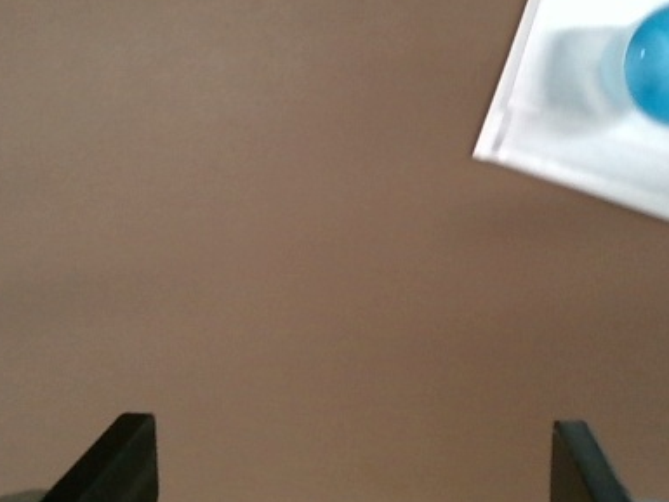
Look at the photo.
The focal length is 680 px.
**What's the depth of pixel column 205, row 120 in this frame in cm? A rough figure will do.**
About 50 cm

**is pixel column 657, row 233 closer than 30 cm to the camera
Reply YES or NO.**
NO

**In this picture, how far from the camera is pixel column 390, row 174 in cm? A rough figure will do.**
About 50 cm

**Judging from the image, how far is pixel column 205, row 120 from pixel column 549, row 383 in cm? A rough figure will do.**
About 33 cm

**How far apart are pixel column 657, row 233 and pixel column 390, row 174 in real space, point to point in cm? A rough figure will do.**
About 20 cm

